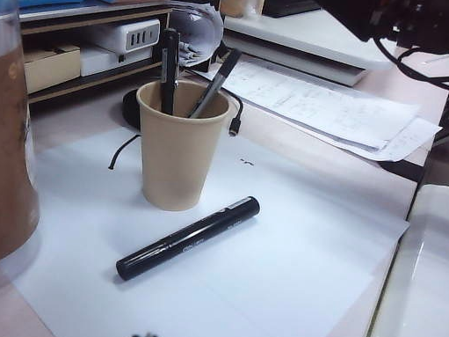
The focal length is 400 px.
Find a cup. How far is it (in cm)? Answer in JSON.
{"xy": [179, 143], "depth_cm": 29.4}
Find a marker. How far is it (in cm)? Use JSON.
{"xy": [177, 243], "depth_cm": 29.6}
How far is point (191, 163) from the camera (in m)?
0.306
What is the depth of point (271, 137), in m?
0.491
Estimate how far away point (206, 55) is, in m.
0.536
